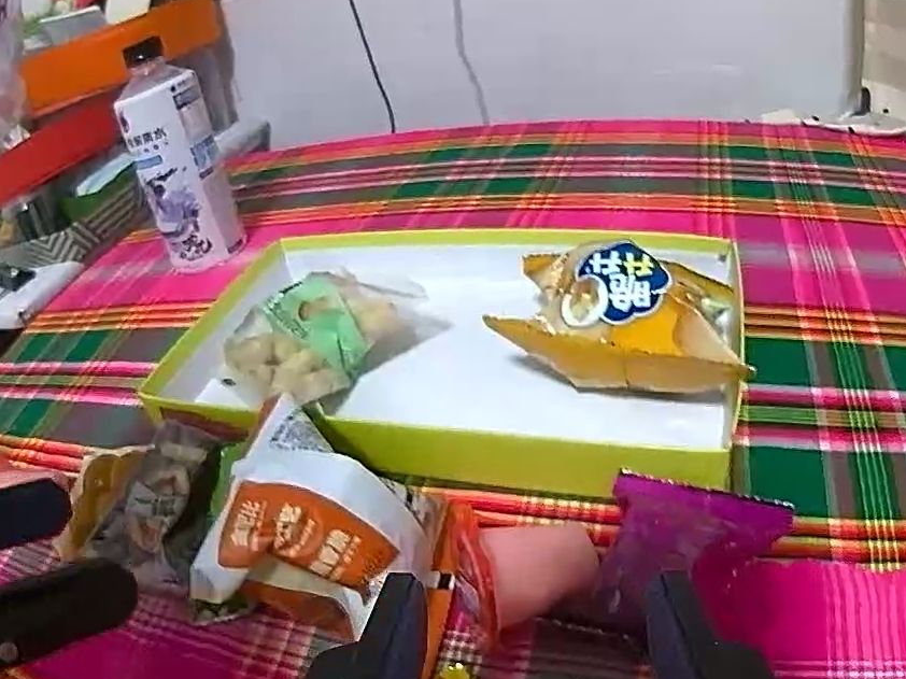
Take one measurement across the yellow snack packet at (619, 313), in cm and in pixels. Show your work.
Real span: about 6.0 cm
Endpoints: (614, 389), (624, 241)
Apparent span = sqrt((624 - 614)^2 + (389 - 241)^2) = 148 px
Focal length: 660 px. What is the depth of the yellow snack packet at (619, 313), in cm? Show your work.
Distance = focal length * real span / apparent span = 660 * 6.0 / 148 = 26.8 cm
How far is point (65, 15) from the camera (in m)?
0.547
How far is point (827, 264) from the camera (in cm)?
36.4
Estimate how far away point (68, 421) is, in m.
0.342
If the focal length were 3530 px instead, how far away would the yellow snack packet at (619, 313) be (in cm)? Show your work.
Distance = focal length * real span / apparent span = 3530 * 6.0 / 148 = 143.1 cm
